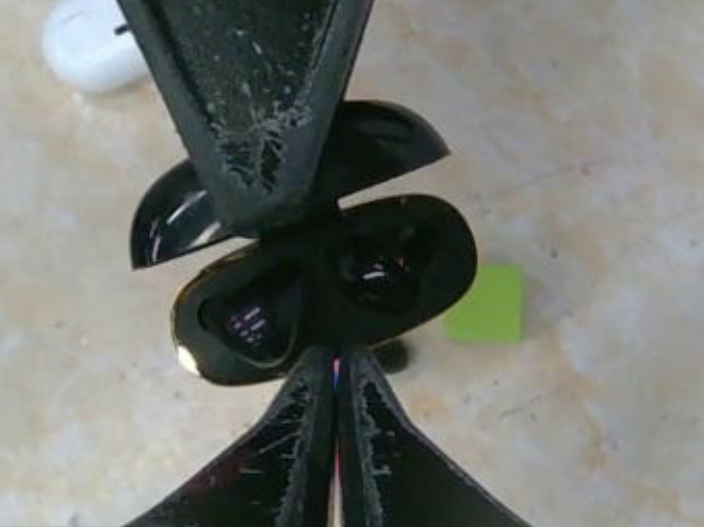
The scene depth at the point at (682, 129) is 324 mm.
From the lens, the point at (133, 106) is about 344 mm away.
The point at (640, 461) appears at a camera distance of 313 mm.
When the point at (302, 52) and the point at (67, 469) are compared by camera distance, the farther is the point at (67, 469).
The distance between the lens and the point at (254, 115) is 126 mm.
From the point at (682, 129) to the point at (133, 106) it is 205 mm.
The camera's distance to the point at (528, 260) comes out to 324 mm.
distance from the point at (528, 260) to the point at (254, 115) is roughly 214 mm
